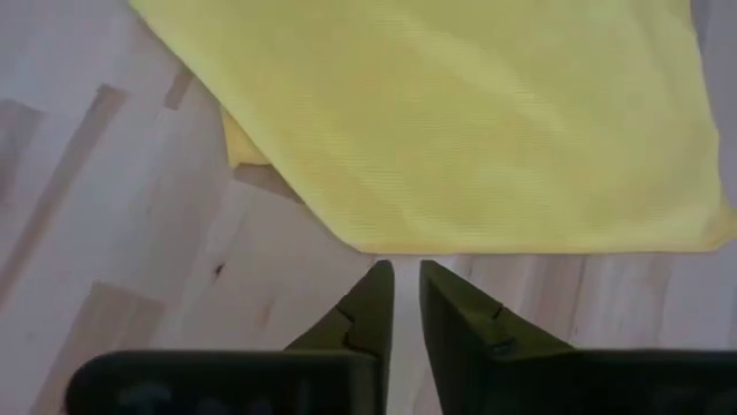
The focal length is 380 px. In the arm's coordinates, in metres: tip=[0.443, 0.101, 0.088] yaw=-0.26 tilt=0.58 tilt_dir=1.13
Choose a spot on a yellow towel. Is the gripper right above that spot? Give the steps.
Yellow towel: pixel (475, 126)
Spot straight below the gripper: (368, 280)
Offset right in the picture ≈ 0.064 m
Offset up in the picture ≈ 0.093 m
Picture right, in the arm's axes = (cos(yaw), sin(yaw)) = (cos(-0.26), sin(-0.26)) = (0.966, -0.257)
Picture up, in the arm's axes = (-sin(yaw), cos(yaw)) = (0.257, 0.966)
Move = offset right × picture right + offset up × picture up = 0.064 × (0.966, -0.257) + 0.093 × (0.257, 0.966) = (0.086, 0.073) m
Goal = tip + move = (0.443, 0.101) + (0.086, 0.073) = (0.529, 0.174) m
Distance to move = √(0.086² + 0.073²) = 0.113 m
Lined up (within 0.02 m)? 0.113 ≥ 0.02, so no
